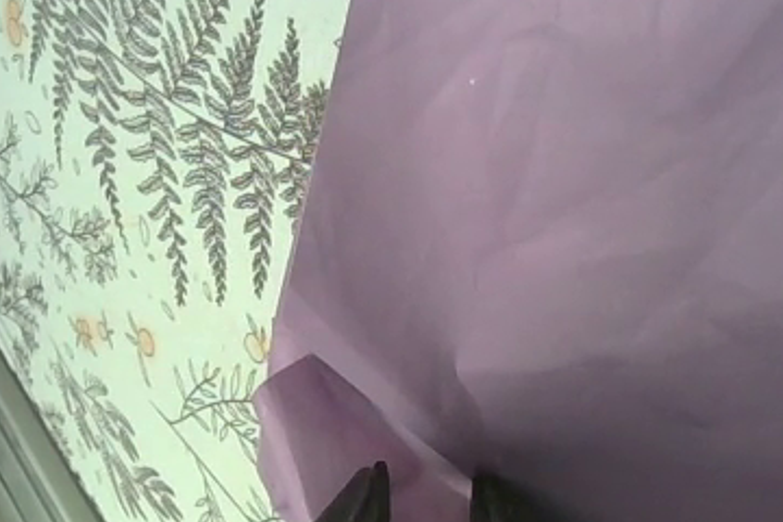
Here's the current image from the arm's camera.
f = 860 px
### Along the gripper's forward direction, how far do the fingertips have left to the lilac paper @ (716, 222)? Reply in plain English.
0.4 in.

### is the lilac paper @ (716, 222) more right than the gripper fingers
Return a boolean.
true

